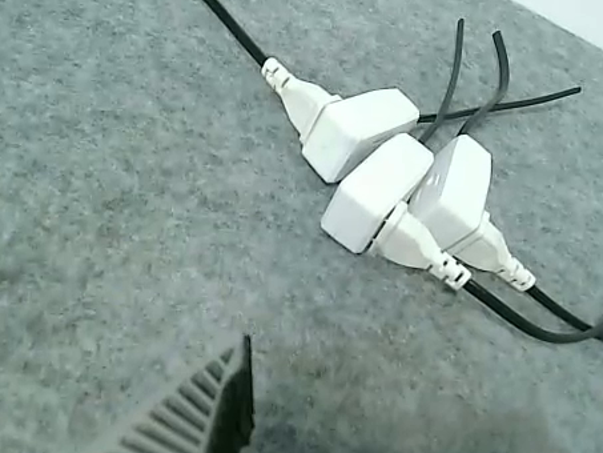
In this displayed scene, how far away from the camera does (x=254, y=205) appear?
8.21 inches

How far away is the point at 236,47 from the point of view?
0.802 feet

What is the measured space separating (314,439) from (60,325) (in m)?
0.080

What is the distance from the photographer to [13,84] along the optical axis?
19.4 centimetres

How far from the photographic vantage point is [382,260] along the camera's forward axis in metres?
0.217

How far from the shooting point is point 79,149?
0.191 metres

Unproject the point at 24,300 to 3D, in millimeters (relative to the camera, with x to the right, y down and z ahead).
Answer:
(-75, 20, 163)

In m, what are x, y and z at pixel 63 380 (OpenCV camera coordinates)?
(-0.063, 0.040, 0.158)

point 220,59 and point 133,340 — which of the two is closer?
point 133,340

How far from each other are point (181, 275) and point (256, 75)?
95 millimetres

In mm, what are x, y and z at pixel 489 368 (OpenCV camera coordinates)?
(67, 51, 213)

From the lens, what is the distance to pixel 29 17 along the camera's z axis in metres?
0.212

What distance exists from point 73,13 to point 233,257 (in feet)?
0.355

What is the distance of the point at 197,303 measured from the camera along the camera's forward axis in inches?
7.18

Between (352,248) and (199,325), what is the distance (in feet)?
0.208

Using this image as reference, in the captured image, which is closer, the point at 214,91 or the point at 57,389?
the point at 57,389

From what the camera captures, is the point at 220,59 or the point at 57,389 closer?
the point at 57,389

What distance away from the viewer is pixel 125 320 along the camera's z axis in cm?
17.1

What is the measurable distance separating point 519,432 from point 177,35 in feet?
0.630

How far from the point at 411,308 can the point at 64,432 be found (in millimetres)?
118

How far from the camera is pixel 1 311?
160mm
